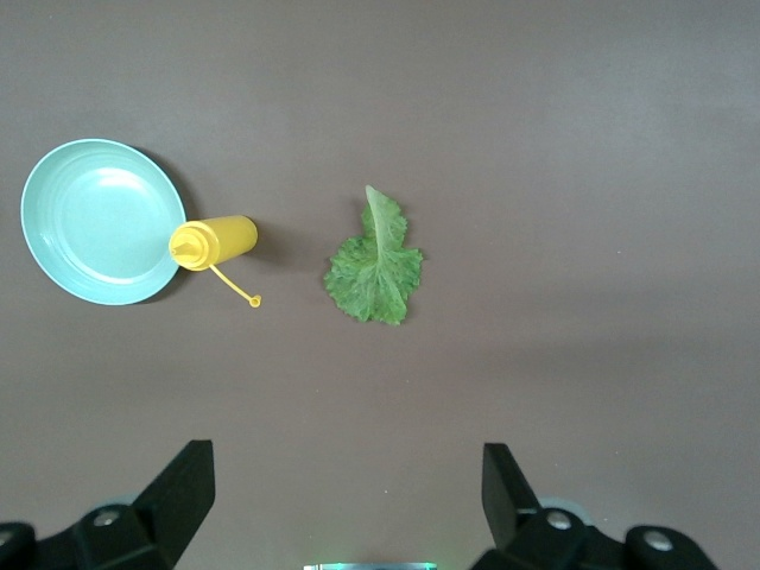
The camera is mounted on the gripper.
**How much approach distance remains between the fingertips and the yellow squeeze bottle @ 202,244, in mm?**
275 mm

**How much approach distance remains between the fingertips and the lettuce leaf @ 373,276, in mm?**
409 mm

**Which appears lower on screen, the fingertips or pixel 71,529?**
Pixel 71,529

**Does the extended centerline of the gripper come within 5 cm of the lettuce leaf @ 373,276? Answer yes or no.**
Yes

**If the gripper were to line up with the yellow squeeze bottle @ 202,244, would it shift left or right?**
Left

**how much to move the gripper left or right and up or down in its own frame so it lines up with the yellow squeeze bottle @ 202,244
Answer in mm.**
Left by 155 mm and up by 69 mm

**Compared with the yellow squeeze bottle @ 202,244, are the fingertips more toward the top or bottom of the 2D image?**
Bottom

